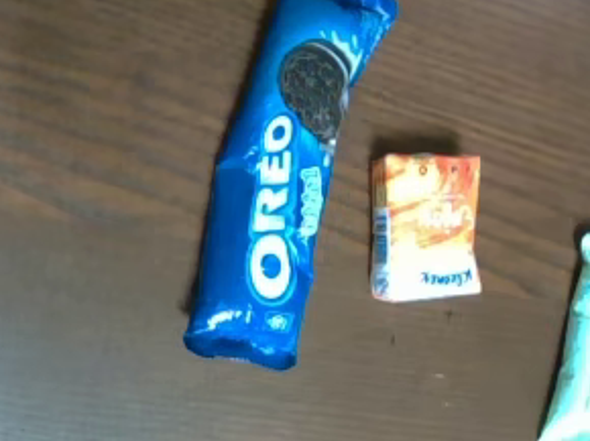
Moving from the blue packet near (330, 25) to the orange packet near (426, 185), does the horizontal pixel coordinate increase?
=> yes
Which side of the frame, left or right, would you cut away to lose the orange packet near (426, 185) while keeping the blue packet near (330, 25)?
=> right
